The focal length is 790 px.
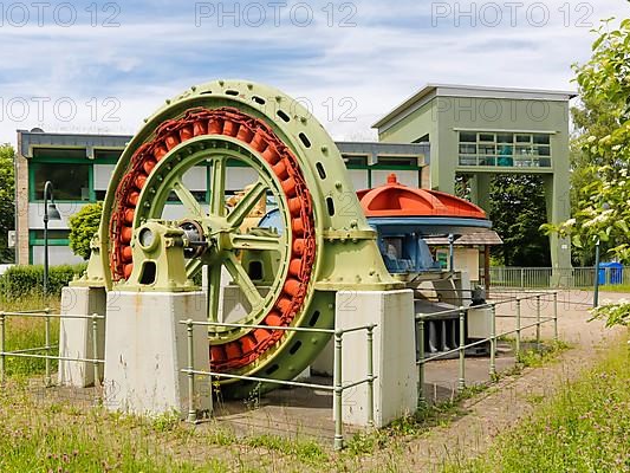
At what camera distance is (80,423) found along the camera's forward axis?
7.67 metres

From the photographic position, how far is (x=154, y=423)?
768 cm

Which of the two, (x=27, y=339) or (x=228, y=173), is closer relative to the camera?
(x=27, y=339)

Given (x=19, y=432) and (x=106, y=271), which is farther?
(x=106, y=271)

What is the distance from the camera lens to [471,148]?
131 ft

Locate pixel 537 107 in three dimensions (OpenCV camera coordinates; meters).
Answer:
(11.12, -6.48, 39.75)

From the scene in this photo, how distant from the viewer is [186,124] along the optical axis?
9.55m

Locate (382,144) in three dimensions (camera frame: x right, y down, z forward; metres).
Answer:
(3.28, -4.46, 38.61)

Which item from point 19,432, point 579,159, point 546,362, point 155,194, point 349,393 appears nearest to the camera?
point 19,432

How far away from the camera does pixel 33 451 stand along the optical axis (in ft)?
19.6

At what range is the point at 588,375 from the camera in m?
9.78

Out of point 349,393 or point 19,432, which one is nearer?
point 19,432

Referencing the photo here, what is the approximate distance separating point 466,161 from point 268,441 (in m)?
34.3

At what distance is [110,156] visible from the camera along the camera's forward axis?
120 ft

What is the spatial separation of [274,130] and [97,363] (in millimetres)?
4007

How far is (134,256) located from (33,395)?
7.78 feet

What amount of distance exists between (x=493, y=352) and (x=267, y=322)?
3846mm

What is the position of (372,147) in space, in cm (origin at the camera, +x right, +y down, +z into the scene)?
(279, -431, 3827)

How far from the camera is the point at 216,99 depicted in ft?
30.6

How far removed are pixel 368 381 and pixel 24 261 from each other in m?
30.7

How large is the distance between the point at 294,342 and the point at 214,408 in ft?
3.79

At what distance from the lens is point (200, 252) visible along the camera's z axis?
9.31 meters

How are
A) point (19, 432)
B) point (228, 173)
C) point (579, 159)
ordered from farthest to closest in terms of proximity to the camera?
1. point (579, 159)
2. point (228, 173)
3. point (19, 432)
